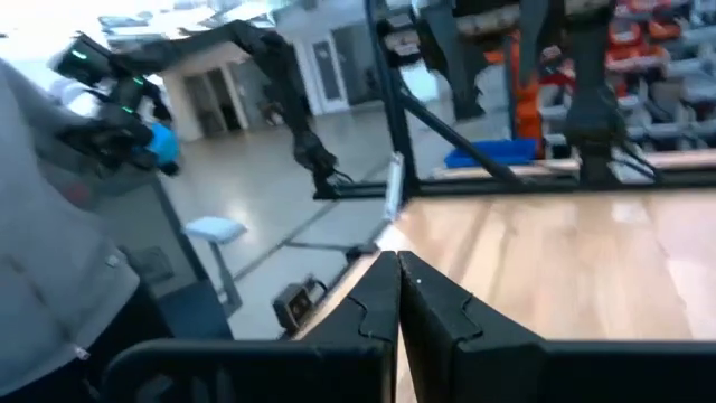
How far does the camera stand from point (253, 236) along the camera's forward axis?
2999 mm

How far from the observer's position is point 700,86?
5.794ft

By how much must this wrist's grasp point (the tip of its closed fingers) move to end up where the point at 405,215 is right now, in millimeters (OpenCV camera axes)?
(86, 3, 654)

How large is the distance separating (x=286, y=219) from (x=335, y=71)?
108.02 inches

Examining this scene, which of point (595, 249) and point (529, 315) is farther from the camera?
point (595, 249)

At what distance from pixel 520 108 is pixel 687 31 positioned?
1037 millimetres

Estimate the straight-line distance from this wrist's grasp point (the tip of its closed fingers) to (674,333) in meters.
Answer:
0.403

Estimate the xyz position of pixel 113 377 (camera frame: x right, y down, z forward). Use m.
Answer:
(-0.025, 0.017, 0.036)

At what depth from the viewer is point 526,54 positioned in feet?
0.835

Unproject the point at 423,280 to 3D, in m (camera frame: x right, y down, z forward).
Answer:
(0.015, 0.017, 0.083)

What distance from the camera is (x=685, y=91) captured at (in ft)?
5.952

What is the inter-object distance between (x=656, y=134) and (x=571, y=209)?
1846 mm

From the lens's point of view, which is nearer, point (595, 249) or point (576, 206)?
point (595, 249)

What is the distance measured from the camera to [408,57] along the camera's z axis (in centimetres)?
32.7

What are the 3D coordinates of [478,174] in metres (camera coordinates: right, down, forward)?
(0.269, -0.071, 0.823)

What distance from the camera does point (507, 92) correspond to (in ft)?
8.819

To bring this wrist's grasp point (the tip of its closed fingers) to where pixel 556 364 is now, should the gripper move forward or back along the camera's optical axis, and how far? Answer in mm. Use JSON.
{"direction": "back", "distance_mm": 74}

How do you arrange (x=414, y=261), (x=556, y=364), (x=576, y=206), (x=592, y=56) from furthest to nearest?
(x=576, y=206) > (x=592, y=56) > (x=414, y=261) > (x=556, y=364)

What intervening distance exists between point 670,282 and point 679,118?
2030 millimetres

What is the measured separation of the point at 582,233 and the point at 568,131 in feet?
0.629

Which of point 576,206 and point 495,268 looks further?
point 576,206

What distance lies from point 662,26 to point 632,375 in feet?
8.120

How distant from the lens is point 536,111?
2.610 m

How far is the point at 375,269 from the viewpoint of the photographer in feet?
0.299

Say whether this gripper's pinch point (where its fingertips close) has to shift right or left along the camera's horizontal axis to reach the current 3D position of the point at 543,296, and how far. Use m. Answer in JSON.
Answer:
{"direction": "right", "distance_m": 0.216}

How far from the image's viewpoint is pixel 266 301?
2073 millimetres

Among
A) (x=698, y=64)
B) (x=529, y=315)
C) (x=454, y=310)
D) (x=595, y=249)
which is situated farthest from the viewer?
(x=698, y=64)
